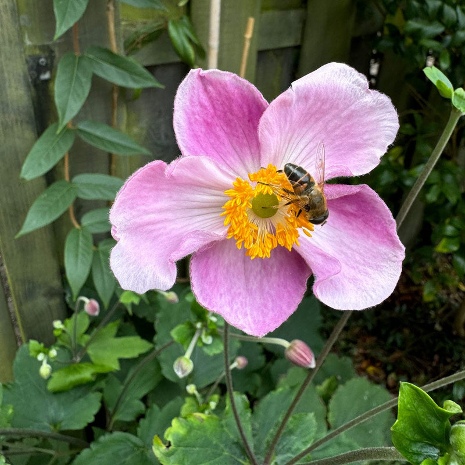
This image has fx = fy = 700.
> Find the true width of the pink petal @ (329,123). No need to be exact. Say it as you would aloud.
Twenty-six millimetres.
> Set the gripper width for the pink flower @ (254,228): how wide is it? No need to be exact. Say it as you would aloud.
Fifty-eight millimetres.
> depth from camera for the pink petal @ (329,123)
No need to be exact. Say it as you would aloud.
One hundred sixty-five millimetres.
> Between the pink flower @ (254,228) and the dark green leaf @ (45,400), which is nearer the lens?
The pink flower.
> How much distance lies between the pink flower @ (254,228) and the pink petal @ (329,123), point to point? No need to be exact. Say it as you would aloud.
Thirty-one millimetres.
